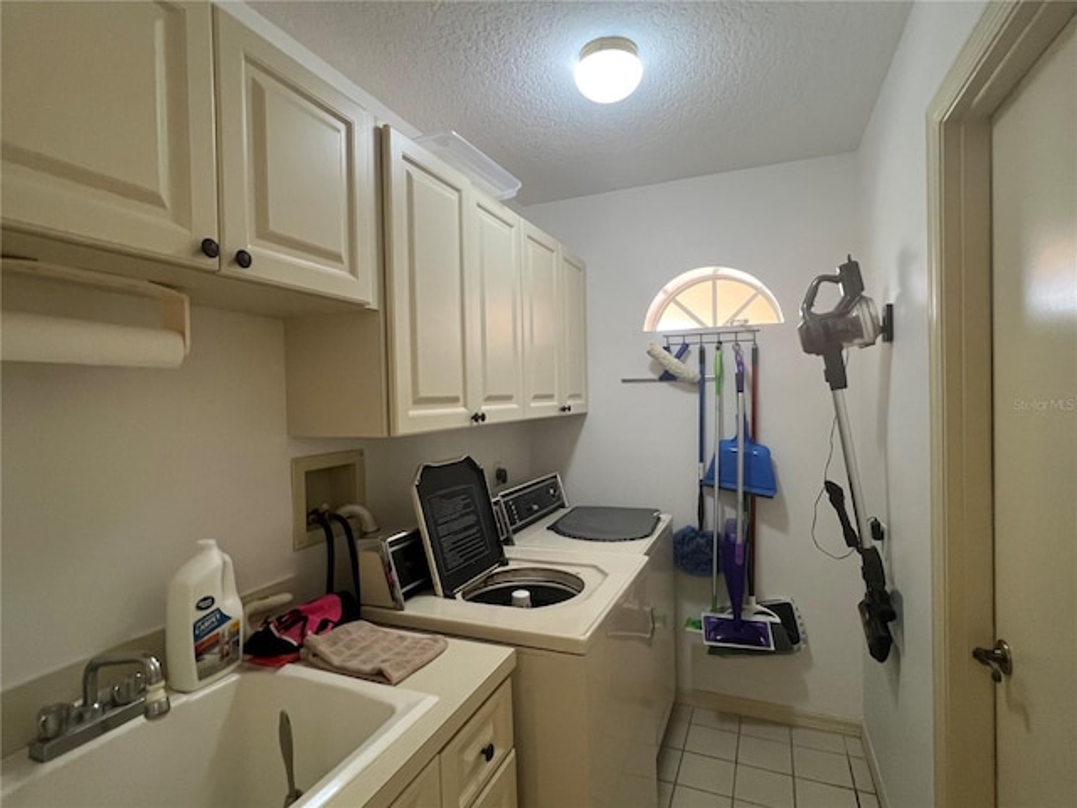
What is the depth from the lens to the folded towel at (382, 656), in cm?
118.4
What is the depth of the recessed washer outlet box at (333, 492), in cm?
157.3
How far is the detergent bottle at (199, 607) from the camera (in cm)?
107.8
